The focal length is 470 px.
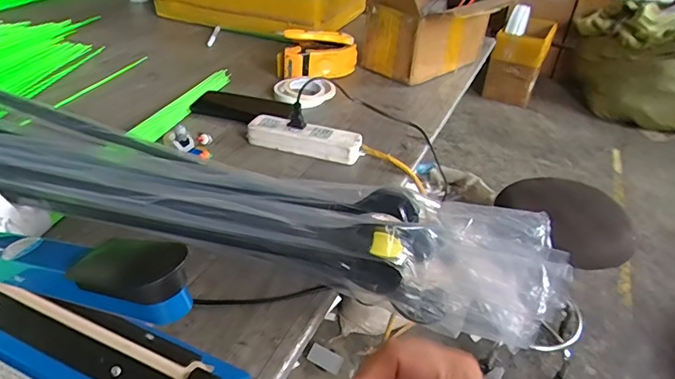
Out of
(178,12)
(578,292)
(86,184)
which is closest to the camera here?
(86,184)

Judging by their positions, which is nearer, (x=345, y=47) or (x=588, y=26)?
(x=345, y=47)

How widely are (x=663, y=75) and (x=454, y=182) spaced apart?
77.4cm

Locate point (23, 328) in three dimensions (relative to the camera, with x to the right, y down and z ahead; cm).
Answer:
(-22.8, 10.1, 34.1)

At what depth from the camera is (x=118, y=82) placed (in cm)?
84.7

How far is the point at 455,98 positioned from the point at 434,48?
97mm

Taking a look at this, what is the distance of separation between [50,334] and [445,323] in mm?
340

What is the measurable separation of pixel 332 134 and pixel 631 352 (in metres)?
1.06

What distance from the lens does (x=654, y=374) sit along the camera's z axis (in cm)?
117.3

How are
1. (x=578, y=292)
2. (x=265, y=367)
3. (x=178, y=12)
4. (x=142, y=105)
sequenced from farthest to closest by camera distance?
(x=578, y=292), (x=178, y=12), (x=142, y=105), (x=265, y=367)

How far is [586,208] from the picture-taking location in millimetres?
962

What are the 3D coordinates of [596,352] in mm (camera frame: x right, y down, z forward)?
(675, 427, 1228)

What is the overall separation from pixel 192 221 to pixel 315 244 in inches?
5.17

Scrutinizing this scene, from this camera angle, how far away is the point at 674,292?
1308 millimetres

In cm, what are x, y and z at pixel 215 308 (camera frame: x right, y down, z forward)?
(-11.9, 11.6, 45.8)

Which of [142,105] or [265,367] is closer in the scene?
[265,367]

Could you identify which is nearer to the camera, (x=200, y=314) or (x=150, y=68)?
(x=200, y=314)

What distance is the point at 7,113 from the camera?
0.67 m

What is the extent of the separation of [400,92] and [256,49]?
1.096 feet

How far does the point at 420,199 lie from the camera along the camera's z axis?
1.681ft

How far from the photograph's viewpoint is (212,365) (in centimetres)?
32.3

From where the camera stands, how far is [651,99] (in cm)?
147.8

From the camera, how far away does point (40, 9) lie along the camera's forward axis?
1124 millimetres
